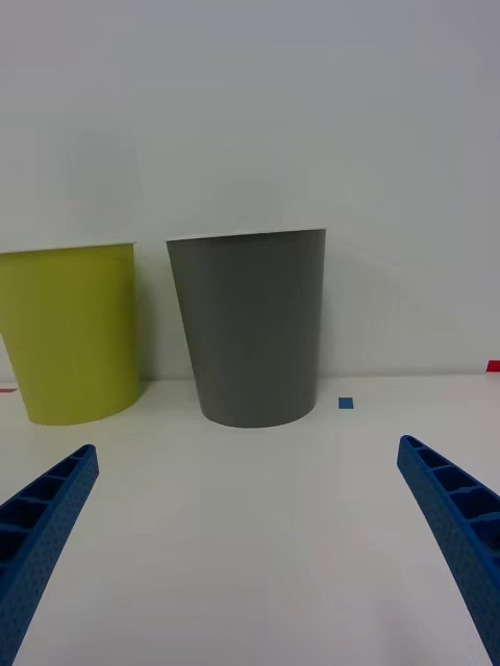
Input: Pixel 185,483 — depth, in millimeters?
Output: 388
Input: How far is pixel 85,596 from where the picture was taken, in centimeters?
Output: 26.7
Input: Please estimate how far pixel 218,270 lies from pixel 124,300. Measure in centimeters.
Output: 17.8
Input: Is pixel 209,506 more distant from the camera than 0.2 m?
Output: yep
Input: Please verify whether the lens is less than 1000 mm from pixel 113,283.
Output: yep
